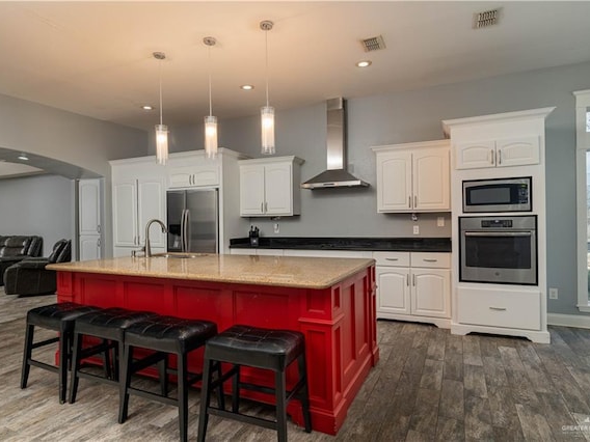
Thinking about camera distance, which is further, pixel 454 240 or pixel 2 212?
pixel 2 212

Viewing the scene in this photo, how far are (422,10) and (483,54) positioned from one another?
1.19 meters

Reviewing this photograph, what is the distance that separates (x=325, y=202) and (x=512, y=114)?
7.96ft

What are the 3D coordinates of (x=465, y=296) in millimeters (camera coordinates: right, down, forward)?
(1789, 789, 3763)

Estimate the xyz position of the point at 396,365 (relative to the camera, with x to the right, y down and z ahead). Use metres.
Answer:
(0.84, 1.20, 2.96)

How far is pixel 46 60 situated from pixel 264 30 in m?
2.28

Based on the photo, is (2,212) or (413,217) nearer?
(413,217)

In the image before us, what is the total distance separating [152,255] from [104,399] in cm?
132

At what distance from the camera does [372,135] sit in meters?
4.81

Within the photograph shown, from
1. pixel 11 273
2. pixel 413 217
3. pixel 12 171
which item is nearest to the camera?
pixel 413 217

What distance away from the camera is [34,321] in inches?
98.9

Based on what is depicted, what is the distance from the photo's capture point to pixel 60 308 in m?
2.57

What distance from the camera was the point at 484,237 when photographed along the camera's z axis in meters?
3.68

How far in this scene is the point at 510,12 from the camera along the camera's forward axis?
2889 millimetres

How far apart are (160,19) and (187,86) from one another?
147cm

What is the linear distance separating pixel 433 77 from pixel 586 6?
1.50m

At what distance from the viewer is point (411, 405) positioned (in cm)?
234

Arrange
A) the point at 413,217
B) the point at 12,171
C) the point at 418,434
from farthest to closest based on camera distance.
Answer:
the point at 12,171
the point at 413,217
the point at 418,434

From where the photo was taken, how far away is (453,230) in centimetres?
383

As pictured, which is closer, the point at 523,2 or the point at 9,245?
the point at 523,2

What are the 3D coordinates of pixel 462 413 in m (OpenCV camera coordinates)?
(1.05, 1.20, 2.24)

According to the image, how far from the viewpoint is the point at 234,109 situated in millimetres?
5188

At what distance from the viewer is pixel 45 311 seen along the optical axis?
2.52 meters
